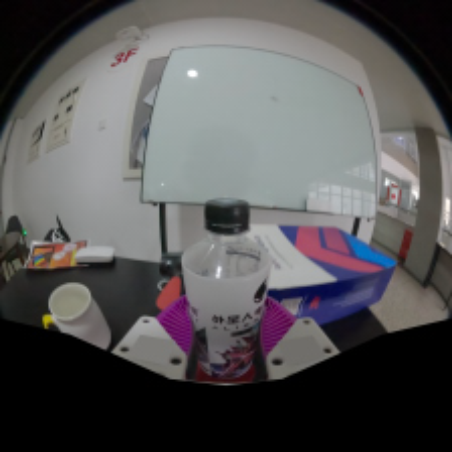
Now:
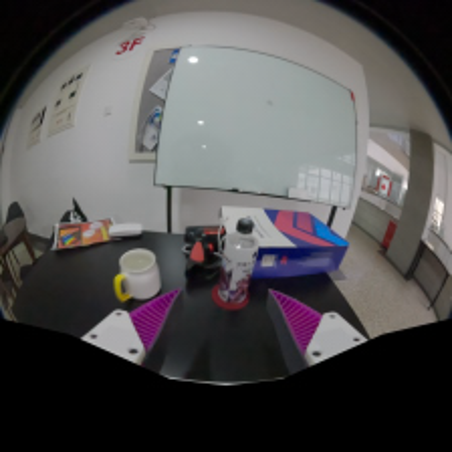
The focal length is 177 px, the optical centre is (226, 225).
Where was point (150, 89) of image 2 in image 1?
[144, 100]
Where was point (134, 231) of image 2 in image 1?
[103, 256]
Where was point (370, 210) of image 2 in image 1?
[384, 222]
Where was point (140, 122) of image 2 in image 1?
[134, 135]
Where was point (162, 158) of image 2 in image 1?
[149, 171]
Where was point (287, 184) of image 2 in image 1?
[303, 195]
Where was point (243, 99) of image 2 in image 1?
[242, 96]
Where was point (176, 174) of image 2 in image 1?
[166, 188]
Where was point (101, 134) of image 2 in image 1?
[96, 150]
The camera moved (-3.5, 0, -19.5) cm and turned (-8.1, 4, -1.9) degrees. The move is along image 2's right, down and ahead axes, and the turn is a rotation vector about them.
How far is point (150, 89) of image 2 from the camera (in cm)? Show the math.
Match in image 1: (144, 100)
Lens distortion: too large to triangulate
Estimated depth ≈ 91.3 cm
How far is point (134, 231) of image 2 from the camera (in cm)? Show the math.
Match in image 1: (103, 256)
Lens distortion: too large to triangulate
Estimated depth ≈ 55.9 cm
